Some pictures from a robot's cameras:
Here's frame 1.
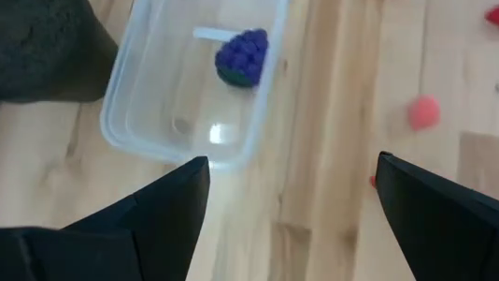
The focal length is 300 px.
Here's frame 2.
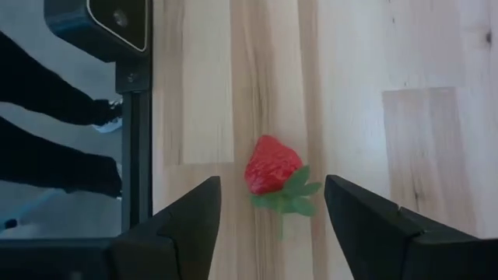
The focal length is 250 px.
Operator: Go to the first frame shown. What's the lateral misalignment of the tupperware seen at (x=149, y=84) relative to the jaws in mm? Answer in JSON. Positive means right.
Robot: {"right_mm": -132}
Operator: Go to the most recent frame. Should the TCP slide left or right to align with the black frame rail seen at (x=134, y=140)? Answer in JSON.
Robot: {"result": "left"}
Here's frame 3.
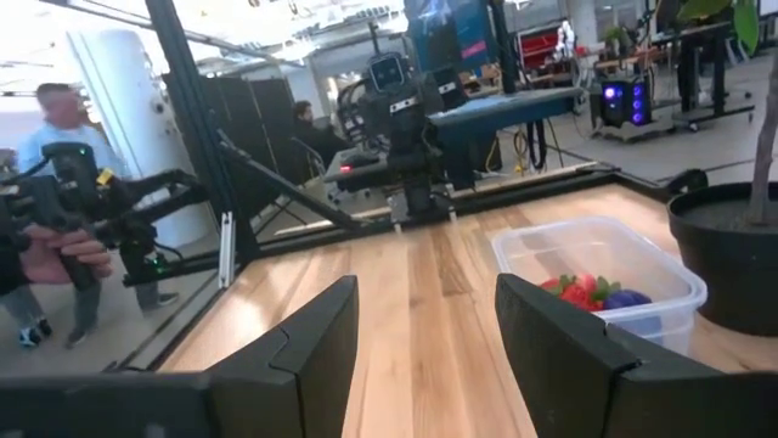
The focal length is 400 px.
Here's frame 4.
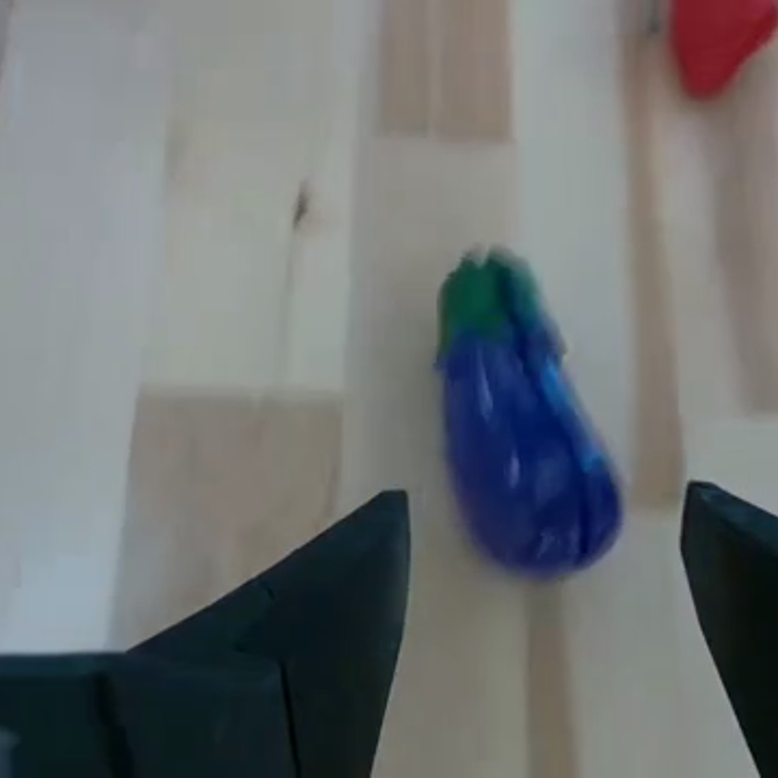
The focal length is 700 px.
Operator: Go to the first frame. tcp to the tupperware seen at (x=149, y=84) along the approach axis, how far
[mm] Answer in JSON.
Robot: {"result_mm": 218}
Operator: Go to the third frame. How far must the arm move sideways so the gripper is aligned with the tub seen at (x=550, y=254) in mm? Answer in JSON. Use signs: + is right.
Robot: {"right_mm": 157}
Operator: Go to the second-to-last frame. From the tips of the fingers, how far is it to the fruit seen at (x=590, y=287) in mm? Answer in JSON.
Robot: {"result_mm": 315}
